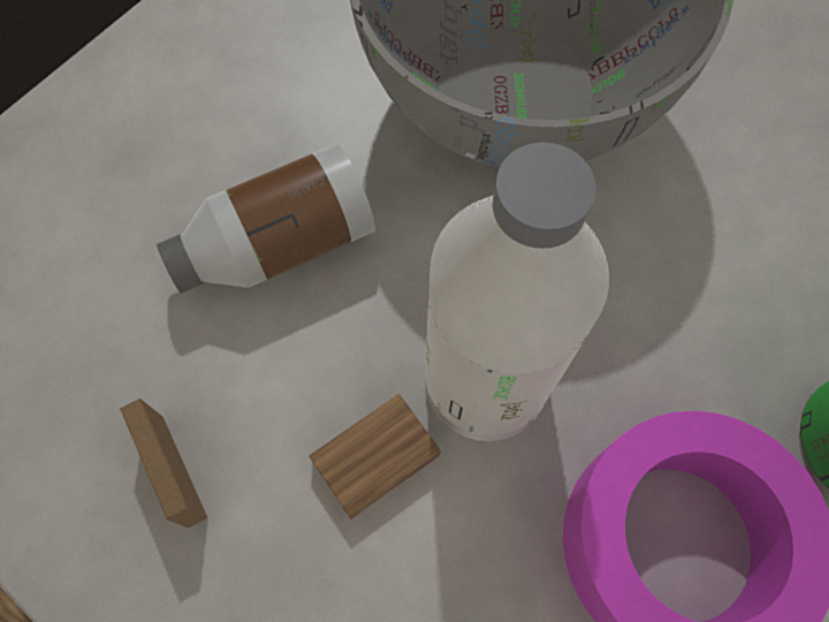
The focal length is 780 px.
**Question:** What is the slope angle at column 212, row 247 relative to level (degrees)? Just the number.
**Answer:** 40

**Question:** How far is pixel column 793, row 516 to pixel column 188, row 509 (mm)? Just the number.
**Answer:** 282

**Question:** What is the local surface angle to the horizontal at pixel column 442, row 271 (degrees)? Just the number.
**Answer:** 64

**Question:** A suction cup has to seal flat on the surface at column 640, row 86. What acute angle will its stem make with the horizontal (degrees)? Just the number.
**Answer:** 35

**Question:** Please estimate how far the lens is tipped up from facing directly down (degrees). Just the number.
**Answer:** 21

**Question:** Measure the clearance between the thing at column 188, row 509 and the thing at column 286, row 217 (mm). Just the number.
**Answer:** 63

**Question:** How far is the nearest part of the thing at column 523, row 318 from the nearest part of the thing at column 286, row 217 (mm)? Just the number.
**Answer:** 69

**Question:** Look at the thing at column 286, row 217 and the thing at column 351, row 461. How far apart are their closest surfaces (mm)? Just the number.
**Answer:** 90

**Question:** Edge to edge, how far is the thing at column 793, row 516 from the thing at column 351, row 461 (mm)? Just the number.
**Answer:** 71

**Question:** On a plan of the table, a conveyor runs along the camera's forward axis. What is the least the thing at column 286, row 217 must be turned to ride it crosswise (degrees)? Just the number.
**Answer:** 27

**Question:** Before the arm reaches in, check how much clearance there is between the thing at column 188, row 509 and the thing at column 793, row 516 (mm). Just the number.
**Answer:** 183

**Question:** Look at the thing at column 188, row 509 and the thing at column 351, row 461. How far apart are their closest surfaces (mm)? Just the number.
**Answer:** 60

